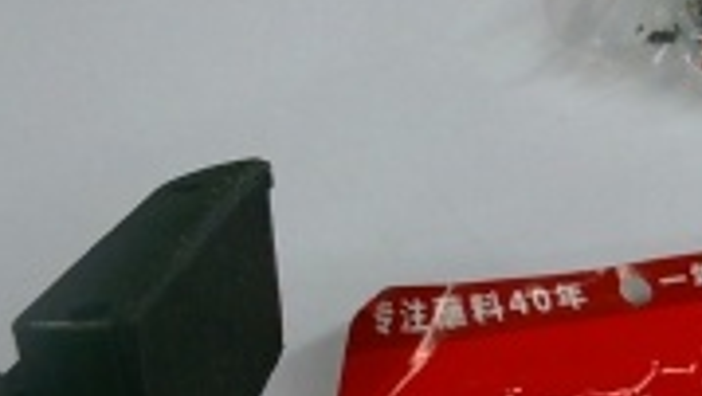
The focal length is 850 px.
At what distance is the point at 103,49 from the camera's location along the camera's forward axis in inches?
10.27

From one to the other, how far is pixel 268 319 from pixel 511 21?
19.3 cm

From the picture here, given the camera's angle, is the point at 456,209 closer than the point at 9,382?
No

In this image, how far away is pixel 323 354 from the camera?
197 millimetres

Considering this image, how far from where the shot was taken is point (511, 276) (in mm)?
211

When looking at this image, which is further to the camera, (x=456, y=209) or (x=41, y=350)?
(x=456, y=209)

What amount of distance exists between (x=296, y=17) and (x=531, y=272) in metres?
0.113

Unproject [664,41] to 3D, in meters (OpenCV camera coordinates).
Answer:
(0.095, -0.048, 0.250)

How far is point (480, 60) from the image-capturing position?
0.262m

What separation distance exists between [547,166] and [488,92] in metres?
0.032

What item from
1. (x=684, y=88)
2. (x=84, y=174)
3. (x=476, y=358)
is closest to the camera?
(x=476, y=358)

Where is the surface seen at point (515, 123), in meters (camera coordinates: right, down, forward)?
(0.048, -0.022, 0.246)

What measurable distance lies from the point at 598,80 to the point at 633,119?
0.71 inches

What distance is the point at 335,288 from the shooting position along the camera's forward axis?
0.209 meters

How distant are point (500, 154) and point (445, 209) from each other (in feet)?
0.085

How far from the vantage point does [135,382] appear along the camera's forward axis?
77mm

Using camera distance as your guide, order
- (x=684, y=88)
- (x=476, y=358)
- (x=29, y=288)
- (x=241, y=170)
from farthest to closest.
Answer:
(x=684, y=88) → (x=29, y=288) → (x=476, y=358) → (x=241, y=170)

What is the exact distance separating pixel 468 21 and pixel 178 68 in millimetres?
89

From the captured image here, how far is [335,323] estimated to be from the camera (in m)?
0.203

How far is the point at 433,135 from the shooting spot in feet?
0.794

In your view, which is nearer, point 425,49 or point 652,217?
point 652,217

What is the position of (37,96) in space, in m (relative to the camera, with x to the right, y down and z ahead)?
(-0.082, -0.027, 0.249)

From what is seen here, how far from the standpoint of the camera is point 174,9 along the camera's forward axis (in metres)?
0.272
